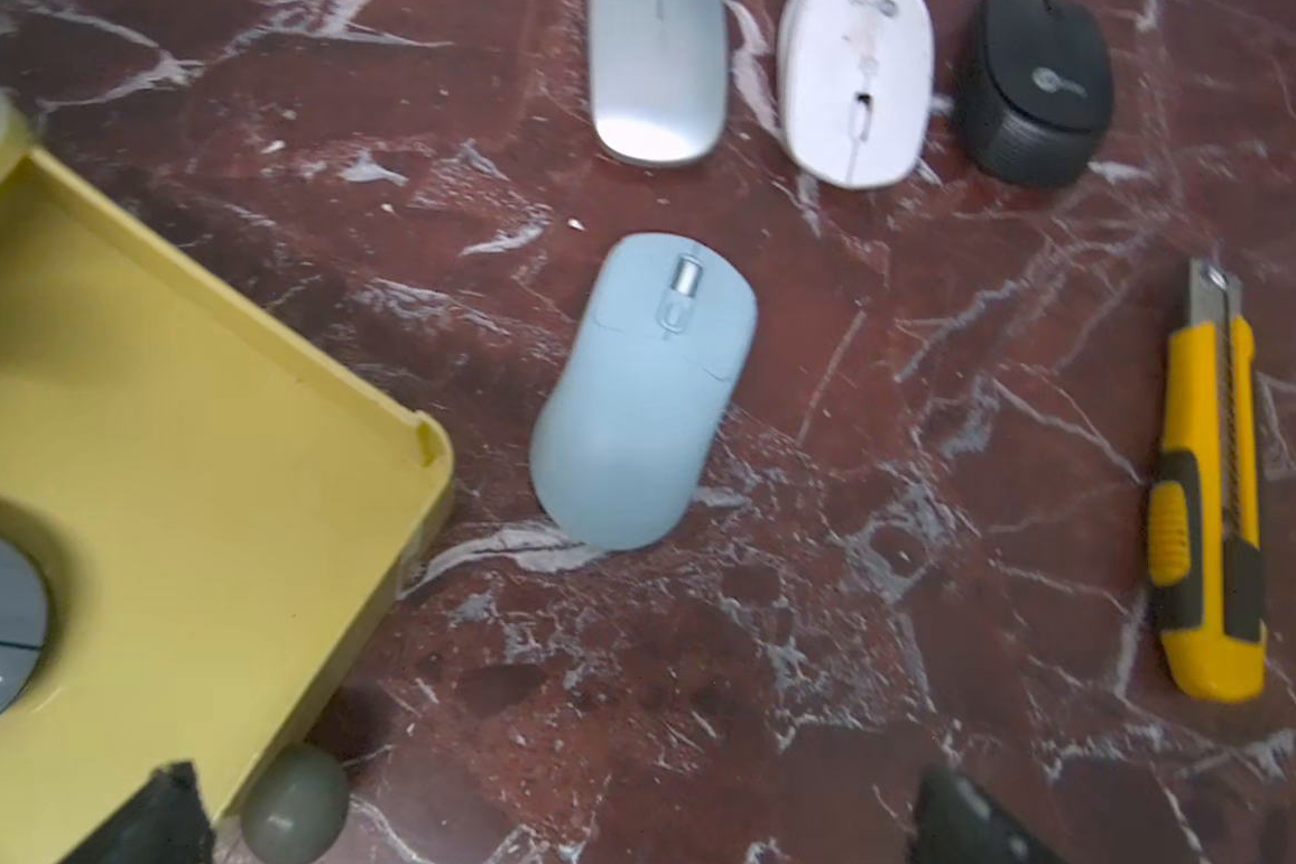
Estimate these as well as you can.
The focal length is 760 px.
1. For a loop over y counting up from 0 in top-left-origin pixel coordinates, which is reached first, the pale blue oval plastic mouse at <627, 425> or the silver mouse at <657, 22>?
the silver mouse
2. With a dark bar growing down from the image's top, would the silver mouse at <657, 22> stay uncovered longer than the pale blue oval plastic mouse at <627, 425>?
no
